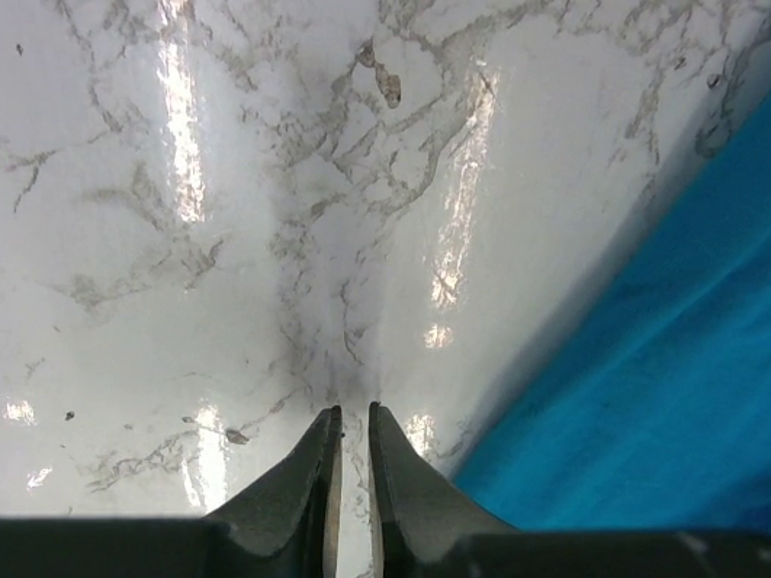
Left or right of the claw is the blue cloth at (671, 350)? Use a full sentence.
To center on the blue cloth at (671, 350), the arm must translate right.
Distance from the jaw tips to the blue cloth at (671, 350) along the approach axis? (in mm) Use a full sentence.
The fingertips would draw even with the blue cloth at (671, 350) after a forward move of 9 millimeters.
